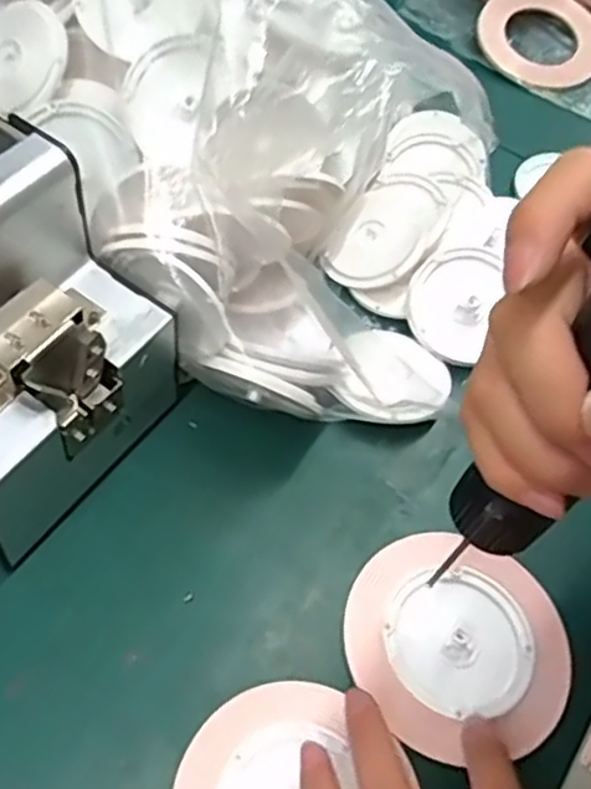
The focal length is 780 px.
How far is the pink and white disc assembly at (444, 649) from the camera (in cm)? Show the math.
Endpoints: (453, 533), (453, 766)
Real size ≈ 10.8 cm
Size in the image = 766 − 533 = 233 px
Distance from the camera = focal length × real size / size in the image = 780 × 10.8 / 233 = 36.2 cm
